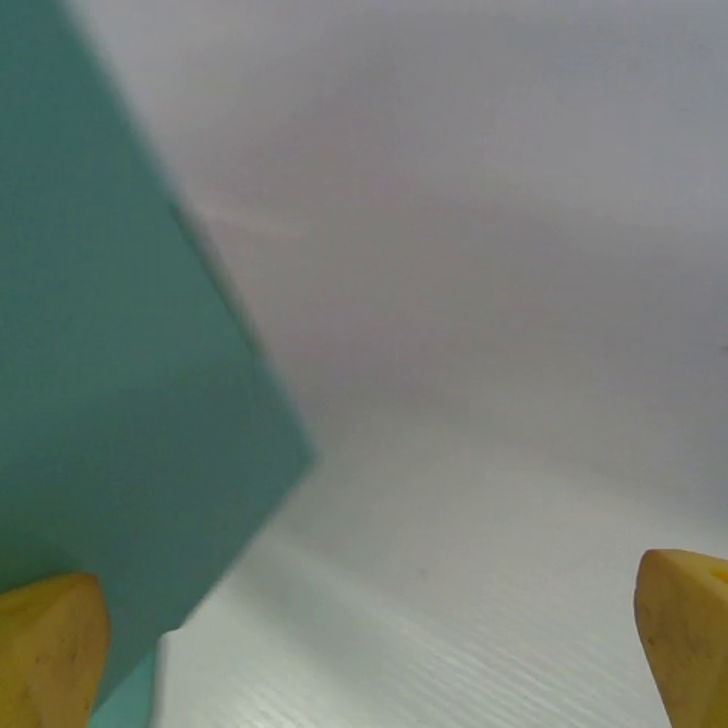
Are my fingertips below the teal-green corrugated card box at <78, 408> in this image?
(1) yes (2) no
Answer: 1
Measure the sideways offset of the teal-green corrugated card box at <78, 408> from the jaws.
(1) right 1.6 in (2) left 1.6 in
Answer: 2
